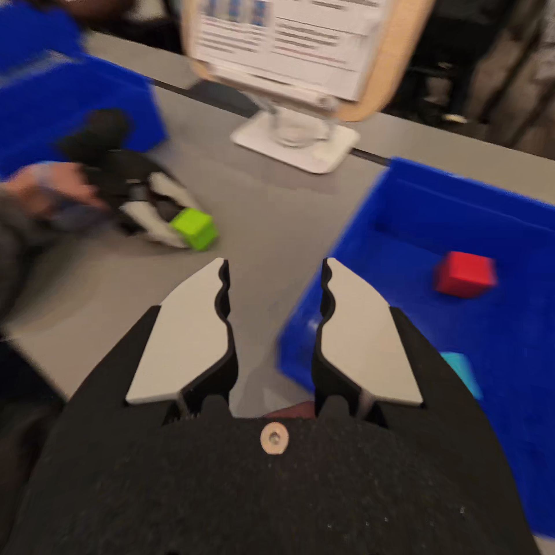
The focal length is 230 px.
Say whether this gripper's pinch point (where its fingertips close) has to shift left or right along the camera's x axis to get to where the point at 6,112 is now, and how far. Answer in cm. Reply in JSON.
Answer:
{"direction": "left", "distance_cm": 49.1}

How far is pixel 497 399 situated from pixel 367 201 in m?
0.239

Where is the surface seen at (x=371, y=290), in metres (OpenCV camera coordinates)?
(0.040, 0.006, 0.100)

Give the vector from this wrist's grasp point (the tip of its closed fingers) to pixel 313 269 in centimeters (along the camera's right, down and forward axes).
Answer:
(5.3, -0.2, 19.4)

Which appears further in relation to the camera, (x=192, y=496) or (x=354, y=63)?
(x=354, y=63)

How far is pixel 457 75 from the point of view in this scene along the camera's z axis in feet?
4.033

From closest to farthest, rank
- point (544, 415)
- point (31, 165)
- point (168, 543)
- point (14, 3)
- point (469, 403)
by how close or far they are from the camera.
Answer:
point (168, 543), point (469, 403), point (544, 415), point (31, 165), point (14, 3)

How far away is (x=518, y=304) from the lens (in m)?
0.267

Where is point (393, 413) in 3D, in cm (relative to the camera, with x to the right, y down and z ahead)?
(2.9, 3.4, 5.8)

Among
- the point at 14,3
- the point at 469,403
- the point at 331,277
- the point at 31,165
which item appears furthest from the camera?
the point at 14,3

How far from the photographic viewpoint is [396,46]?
273 mm

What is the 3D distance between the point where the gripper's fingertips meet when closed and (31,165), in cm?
43.4

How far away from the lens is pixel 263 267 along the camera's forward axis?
341 mm

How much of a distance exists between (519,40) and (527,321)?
4.108 meters

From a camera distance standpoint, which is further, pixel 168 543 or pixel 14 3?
pixel 14 3

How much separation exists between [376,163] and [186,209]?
36.3 centimetres

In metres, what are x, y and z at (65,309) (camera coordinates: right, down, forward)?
(-0.286, 0.043, 0.314)

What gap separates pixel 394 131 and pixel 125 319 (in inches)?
24.27

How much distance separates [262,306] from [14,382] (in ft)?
1.421

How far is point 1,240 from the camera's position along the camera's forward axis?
29.0 cm

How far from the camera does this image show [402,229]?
1.180 ft

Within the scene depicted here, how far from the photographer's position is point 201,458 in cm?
4.6

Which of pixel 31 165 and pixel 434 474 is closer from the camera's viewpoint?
pixel 434 474

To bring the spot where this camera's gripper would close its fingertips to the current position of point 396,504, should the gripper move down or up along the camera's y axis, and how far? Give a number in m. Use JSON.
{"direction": "down", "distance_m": 0.049}

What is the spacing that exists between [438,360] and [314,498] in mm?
53

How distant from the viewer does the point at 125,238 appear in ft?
1.223

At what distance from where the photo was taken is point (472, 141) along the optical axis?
479 mm
